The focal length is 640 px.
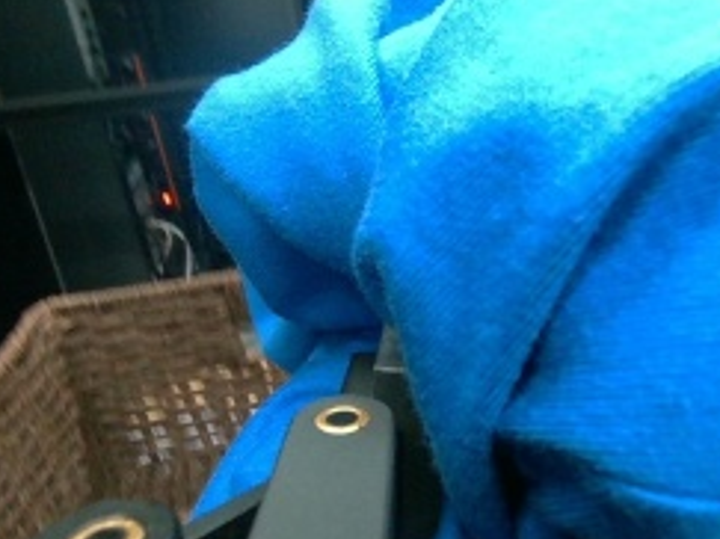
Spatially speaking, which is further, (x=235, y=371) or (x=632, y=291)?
(x=235, y=371)

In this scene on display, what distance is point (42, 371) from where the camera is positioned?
1.064 ft

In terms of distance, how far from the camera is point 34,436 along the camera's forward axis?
30.8 cm

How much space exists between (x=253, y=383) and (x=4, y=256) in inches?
39.33

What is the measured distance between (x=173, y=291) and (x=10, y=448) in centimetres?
9.8

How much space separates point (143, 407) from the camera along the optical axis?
364 millimetres

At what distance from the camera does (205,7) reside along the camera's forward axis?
4.991ft

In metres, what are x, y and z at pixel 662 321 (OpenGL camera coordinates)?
(0.028, -0.005, -0.056)

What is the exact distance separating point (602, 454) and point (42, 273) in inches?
51.48

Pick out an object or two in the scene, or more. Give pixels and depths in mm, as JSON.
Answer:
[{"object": "basket", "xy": [25, 410], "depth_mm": 306}, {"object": "blue cloth", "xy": [688, 247], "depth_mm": 56}]

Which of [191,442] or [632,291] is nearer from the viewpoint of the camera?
[632,291]

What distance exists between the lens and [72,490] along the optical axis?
332 mm

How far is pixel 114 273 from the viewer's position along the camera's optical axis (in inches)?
59.90

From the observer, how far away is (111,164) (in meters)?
1.422

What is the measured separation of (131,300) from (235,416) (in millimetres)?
87

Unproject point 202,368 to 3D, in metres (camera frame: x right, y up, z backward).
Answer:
(-0.083, -0.054, -0.359)

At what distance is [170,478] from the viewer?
1.215ft

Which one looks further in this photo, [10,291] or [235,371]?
[10,291]
